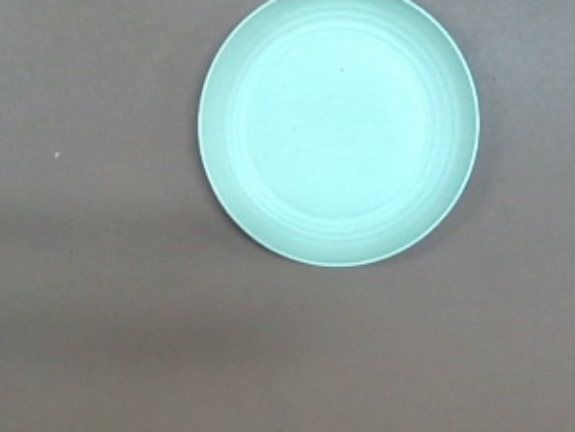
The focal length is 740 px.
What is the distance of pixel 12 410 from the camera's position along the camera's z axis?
0.660 m

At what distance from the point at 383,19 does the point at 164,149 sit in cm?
20.8

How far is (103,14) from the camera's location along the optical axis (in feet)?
2.018

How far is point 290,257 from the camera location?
626 mm

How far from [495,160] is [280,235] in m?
0.188

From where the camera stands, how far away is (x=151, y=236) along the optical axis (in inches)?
24.98

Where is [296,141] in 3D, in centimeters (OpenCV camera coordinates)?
(0.8, -6.0, 61.2)

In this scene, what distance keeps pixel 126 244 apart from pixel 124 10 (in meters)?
0.193

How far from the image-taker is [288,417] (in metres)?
0.642

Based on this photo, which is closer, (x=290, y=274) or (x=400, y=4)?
(x=400, y=4)

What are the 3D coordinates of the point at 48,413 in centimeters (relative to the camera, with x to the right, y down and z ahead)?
(-21.4, 17.8, 65.8)

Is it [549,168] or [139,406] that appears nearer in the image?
[549,168]

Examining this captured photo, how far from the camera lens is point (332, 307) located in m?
0.630

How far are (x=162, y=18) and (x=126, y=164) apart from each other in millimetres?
123

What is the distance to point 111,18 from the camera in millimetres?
615

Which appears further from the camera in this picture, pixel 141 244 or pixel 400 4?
pixel 141 244

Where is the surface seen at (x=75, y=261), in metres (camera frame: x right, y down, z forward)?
(-0.183, 0.040, 0.642)

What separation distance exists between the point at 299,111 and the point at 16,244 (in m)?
0.270

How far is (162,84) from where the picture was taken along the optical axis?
61.9cm

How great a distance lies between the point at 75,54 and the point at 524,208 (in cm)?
39.3

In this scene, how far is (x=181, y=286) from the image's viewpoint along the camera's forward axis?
637 millimetres
